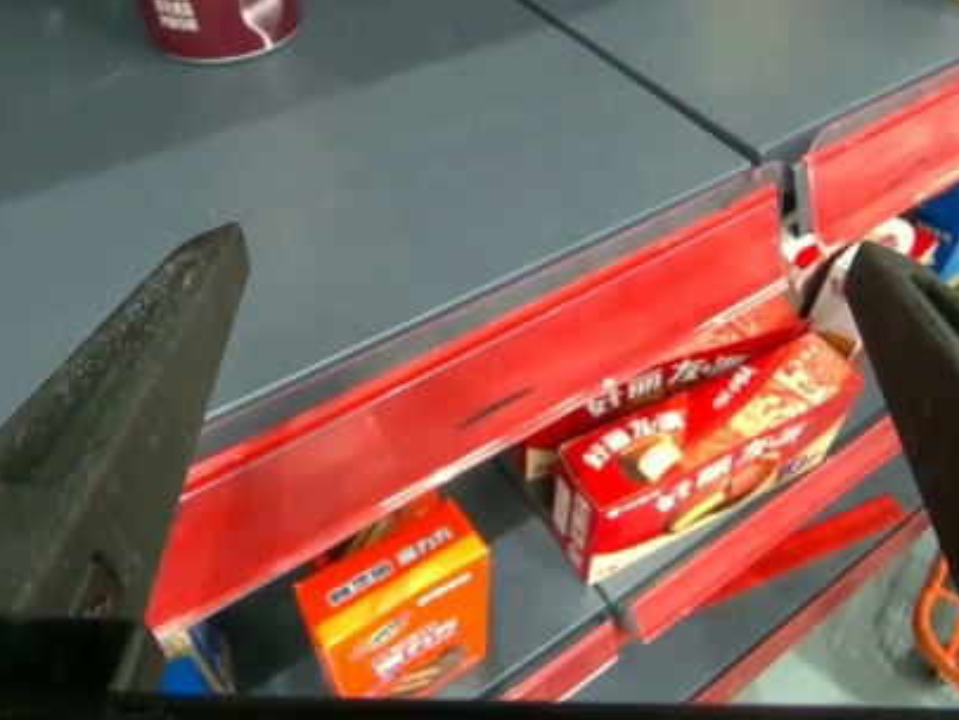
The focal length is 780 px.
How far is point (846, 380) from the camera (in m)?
0.582
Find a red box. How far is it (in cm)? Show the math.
Location: (678, 463)
Edge pixels: (555, 526), (853, 370)
Size in the image = √((853 - 555)² + (526 - 370)²) = 336 px
Real size ≈ 25.2 cm
Depth = focal length · real size / size in the image = 780 · 25.2 / 336 = 58.5 cm
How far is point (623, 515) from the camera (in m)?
0.527
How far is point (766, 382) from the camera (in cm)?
57.8
